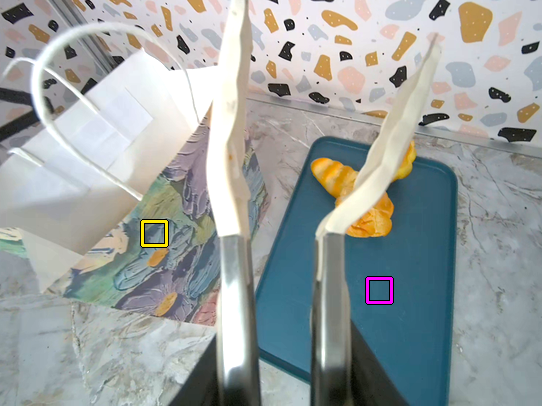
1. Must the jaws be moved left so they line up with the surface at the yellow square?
Yes.
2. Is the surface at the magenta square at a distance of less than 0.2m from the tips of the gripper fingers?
No.
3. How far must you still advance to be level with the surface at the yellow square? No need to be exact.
Around 0.09m to go.
